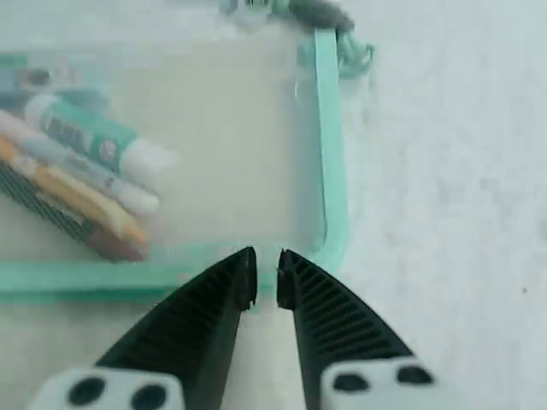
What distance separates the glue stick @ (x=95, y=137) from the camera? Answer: roughly 18cm
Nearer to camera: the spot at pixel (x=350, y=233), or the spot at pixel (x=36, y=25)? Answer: the spot at pixel (x=350, y=233)
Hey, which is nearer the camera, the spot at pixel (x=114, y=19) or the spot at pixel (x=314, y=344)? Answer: the spot at pixel (x=314, y=344)
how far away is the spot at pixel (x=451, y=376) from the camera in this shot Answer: roughly 15cm
